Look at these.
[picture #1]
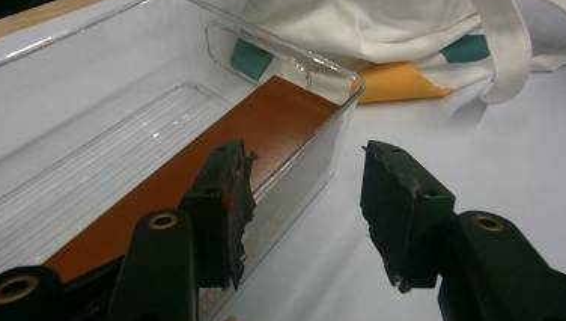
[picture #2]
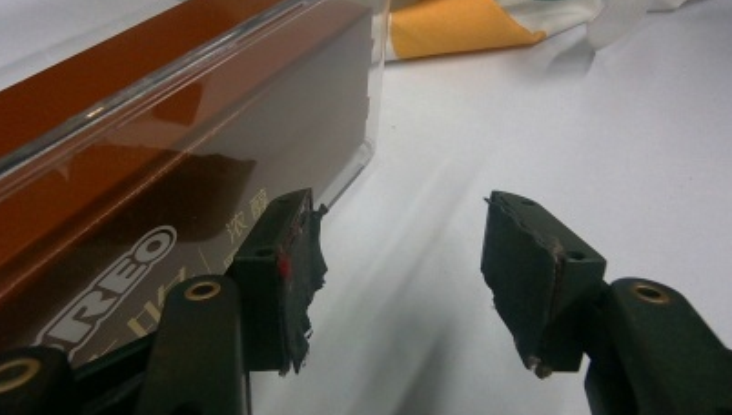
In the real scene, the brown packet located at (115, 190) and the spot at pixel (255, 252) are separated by 2.6 centimeters, point to point.
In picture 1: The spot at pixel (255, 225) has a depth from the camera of 14.8 centimeters.
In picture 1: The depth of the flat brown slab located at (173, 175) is 14.4 centimeters.
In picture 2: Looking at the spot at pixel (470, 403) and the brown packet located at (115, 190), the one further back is the spot at pixel (470, 403).
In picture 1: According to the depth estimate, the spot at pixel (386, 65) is 25.3 centimeters from the camera.
